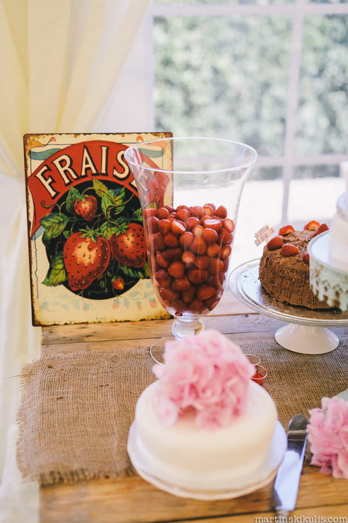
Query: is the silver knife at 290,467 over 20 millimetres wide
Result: yep
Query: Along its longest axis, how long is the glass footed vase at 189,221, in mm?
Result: 428
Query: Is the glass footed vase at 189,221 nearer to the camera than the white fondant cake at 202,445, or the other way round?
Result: white fondant cake
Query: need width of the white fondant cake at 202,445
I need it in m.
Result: 0.196
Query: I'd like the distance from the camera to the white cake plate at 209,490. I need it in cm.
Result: 118.1
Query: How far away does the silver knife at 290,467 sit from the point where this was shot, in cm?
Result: 129.3
